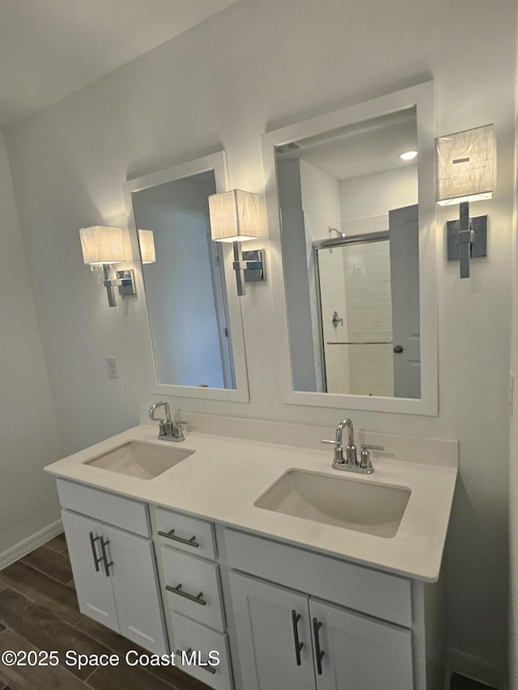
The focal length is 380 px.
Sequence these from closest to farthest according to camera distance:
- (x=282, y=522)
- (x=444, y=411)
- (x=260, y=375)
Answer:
(x=282, y=522) < (x=444, y=411) < (x=260, y=375)

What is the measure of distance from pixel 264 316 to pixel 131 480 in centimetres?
86

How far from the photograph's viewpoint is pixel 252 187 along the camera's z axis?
5.23 feet

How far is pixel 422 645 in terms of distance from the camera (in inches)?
38.6

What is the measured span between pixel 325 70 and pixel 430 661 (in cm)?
192

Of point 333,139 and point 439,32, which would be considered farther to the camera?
point 333,139

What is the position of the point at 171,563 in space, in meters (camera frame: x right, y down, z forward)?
(-0.32, 0.81, 1.43)

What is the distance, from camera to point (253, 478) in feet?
4.70

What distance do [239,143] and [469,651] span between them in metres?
2.19

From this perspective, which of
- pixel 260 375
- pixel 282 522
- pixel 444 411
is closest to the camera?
pixel 282 522

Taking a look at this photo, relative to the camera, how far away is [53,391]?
263 cm

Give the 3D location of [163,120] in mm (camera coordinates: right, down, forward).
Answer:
(-441, -1035, 1763)

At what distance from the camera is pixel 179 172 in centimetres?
176

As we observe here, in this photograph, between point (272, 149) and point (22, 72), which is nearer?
point (272, 149)

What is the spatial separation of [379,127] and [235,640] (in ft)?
6.16

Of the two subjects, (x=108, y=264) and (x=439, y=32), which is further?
(x=108, y=264)

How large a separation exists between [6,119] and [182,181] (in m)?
1.30

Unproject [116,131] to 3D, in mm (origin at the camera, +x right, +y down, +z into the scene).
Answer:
(-708, -1064, 1909)

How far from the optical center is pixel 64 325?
243 cm

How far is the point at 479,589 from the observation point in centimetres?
140

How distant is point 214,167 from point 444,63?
90 centimetres

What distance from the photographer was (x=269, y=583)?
118cm

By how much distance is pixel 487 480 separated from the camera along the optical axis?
1.33 meters
